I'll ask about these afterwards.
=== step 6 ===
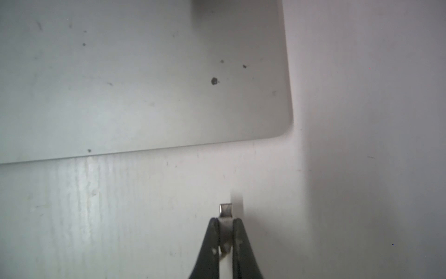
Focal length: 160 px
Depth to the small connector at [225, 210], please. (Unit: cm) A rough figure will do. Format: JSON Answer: {"estimate_cm": 10}
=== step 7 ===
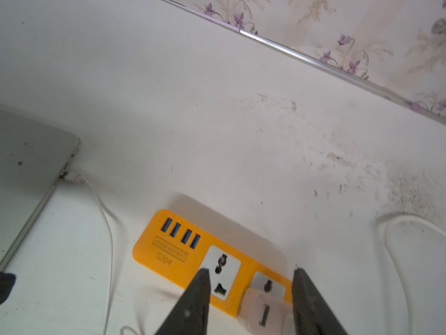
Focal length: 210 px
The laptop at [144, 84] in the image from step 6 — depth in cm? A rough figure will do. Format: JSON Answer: {"estimate_cm": 9}
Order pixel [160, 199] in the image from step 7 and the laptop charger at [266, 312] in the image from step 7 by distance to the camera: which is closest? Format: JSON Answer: {"estimate": "laptop charger at [266, 312] in the image from step 7"}
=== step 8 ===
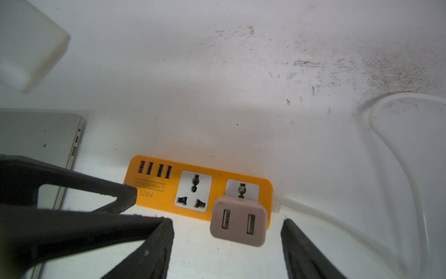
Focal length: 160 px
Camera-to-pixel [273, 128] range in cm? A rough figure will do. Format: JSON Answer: {"estimate_cm": 21}
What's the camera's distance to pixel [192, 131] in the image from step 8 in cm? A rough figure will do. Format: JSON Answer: {"estimate_cm": 21}
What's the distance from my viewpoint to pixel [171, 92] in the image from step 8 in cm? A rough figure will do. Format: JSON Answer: {"estimate_cm": 23}
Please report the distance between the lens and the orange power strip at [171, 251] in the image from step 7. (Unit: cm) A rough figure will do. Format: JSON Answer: {"estimate_cm": 20}
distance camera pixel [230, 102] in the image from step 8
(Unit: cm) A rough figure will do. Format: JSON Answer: {"estimate_cm": 22}
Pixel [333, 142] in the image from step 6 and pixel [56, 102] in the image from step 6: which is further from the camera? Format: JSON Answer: {"estimate": "pixel [333, 142] in the image from step 6"}
